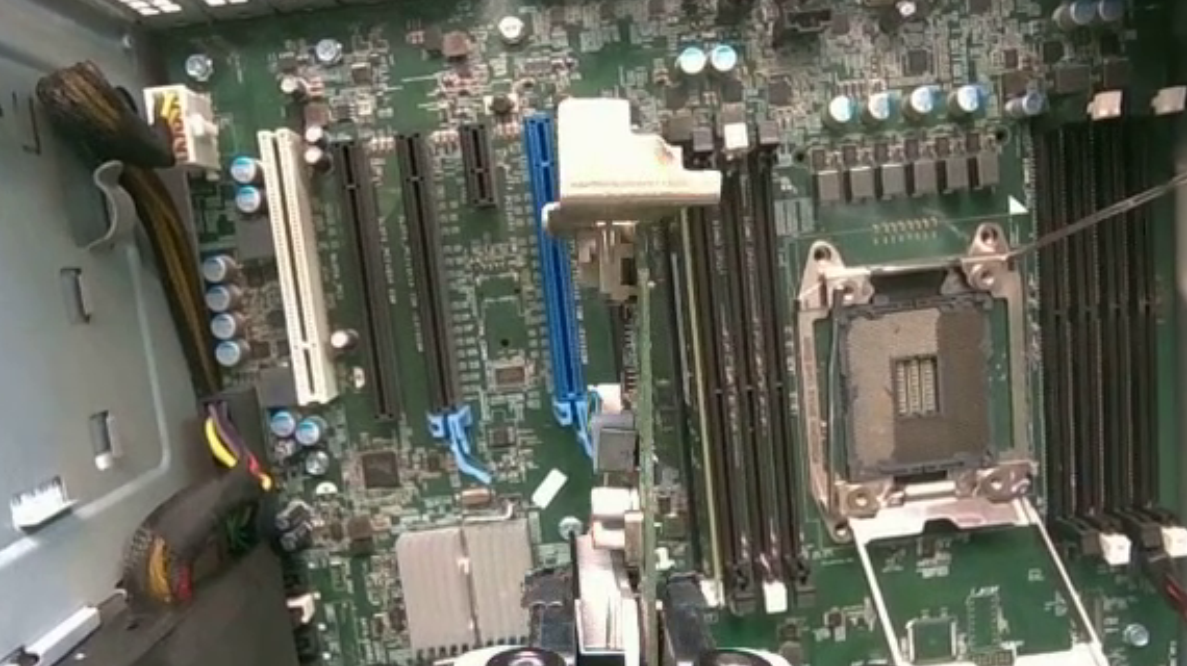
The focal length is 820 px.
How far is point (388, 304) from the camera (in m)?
0.268
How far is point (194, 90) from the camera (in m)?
0.260
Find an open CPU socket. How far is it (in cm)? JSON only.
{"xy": [915, 383], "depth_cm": 27.4}
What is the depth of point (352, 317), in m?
0.269
